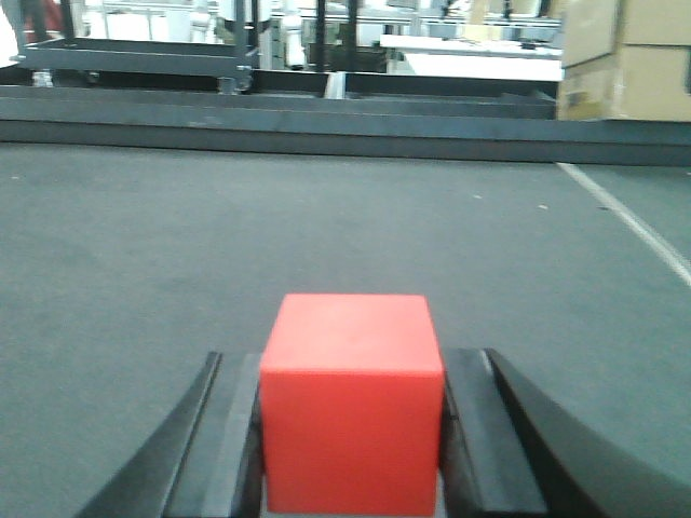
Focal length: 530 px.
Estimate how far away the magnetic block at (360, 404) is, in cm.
9.6
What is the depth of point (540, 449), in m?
0.08
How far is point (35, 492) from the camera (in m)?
0.34
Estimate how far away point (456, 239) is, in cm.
69.3
